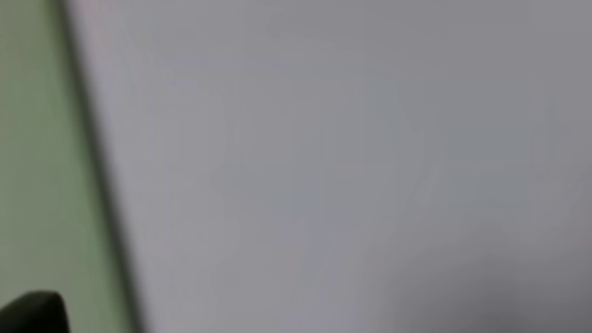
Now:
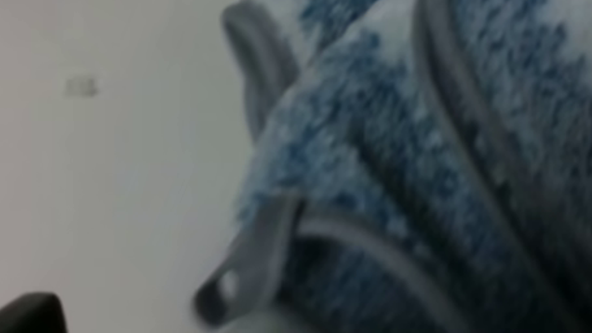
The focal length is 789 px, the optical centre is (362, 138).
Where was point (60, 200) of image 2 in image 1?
out of view
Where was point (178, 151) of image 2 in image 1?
out of view
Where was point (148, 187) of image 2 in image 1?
out of view
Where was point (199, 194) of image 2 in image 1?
out of view
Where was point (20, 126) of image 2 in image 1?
out of view
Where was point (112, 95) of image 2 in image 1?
out of view
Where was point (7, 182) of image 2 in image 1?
out of view
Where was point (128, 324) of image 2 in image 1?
out of view
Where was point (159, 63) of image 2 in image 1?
out of view
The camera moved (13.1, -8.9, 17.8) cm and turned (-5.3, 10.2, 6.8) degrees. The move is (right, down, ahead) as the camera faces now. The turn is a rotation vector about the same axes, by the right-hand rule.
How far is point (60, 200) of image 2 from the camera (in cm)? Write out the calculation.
Match in image 1: out of view, so can't triangulate
Depth ≈ 20.5 cm
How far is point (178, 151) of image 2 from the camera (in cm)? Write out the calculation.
Match in image 1: out of view, so can't triangulate
Depth ≈ 21.4 cm
